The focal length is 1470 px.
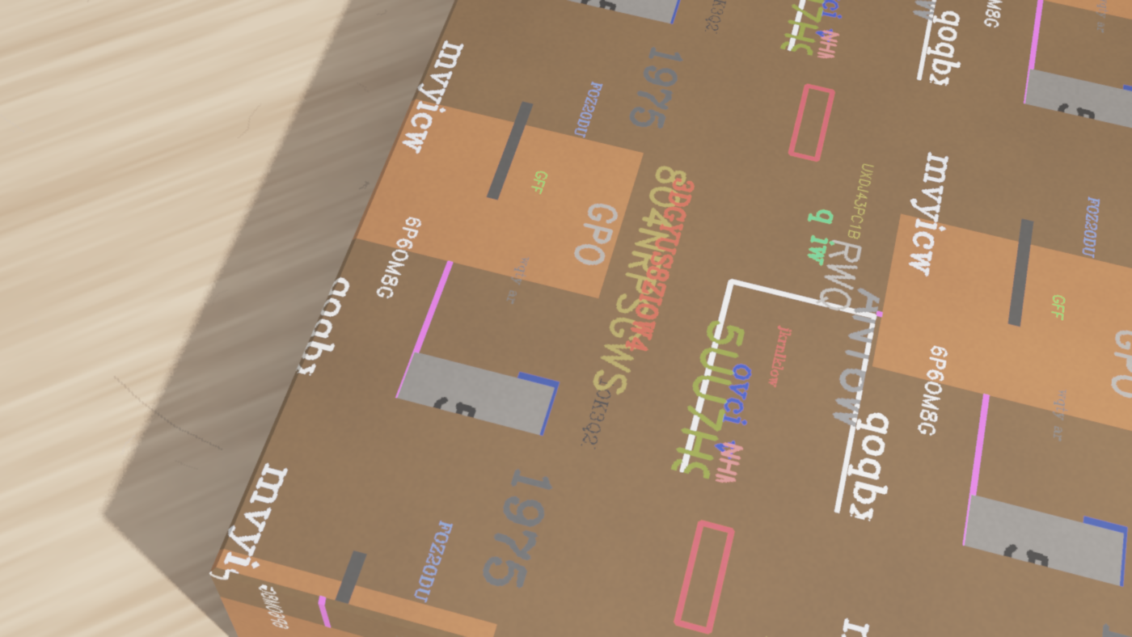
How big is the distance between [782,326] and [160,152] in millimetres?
127

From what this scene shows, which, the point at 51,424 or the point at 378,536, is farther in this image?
the point at 51,424

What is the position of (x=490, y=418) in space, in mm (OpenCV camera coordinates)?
(-11, 14, 213)

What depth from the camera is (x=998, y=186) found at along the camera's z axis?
239 millimetres

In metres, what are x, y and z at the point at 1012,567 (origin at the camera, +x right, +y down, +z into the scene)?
(0.062, 0.035, 0.204)

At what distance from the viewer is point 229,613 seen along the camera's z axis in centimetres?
21.3

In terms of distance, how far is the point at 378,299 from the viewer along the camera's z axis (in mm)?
223

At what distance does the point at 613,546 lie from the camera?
203 mm

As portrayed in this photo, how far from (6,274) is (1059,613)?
0.18 metres

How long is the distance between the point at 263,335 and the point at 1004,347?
125mm

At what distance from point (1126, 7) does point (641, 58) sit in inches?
3.46

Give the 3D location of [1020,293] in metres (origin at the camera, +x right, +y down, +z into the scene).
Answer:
(0.071, -0.004, 0.228)

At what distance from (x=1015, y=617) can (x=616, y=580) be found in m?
0.06

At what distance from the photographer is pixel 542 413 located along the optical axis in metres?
0.21

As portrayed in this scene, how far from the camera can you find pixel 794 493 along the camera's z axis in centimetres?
20.9

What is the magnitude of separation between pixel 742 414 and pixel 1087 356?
54 millimetres

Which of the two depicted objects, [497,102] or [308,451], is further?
[497,102]

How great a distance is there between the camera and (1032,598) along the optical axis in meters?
0.20

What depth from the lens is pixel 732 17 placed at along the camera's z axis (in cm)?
25.6

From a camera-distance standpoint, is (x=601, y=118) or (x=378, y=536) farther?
(x=601, y=118)

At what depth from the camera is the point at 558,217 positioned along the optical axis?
23.2 centimetres
